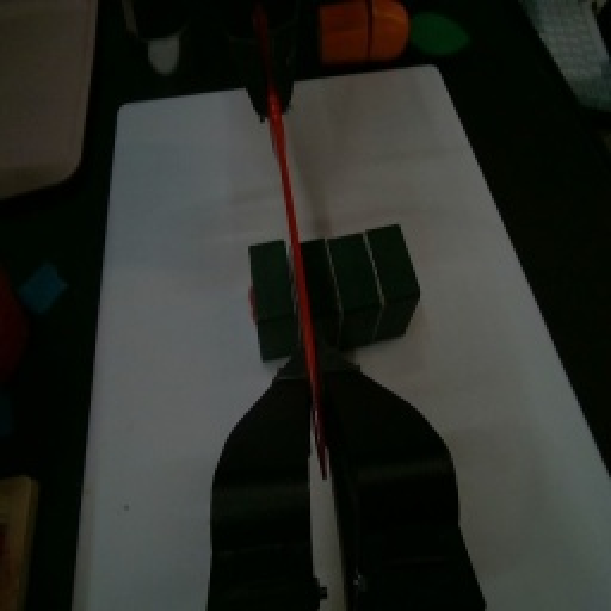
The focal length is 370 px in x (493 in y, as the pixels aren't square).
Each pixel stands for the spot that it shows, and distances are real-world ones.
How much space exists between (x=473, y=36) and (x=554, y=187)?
14.5cm

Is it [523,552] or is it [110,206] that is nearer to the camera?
[523,552]

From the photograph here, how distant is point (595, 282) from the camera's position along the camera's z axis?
24.4cm

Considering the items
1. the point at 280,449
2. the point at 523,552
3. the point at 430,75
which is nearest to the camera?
the point at 280,449

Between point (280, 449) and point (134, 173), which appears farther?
point (134, 173)

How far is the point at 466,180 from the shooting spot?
275mm

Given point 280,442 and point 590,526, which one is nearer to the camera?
point 280,442

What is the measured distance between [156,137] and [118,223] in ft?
0.215

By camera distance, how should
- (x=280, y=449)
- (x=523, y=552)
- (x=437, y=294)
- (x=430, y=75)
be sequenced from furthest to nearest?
(x=430, y=75) > (x=437, y=294) > (x=523, y=552) > (x=280, y=449)

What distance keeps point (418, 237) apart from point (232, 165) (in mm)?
142

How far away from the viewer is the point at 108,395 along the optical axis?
8.42 inches

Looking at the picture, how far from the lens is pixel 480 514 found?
0.629ft

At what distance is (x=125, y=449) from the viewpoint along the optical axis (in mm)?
203

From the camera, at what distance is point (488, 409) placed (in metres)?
0.212

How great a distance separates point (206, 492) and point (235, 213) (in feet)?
0.463

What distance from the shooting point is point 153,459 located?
201 mm

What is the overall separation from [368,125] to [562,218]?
5.97 inches

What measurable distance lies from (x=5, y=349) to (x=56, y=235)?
2.83 inches

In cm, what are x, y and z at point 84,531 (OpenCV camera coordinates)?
(-11.4, 8.5, 18.8)

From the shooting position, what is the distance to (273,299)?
193mm

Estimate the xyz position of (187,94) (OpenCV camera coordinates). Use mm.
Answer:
(-100, -138, 308)

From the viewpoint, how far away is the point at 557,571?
182 millimetres

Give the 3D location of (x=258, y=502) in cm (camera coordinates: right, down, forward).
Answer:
(-0.9, 2.8, 7.2)
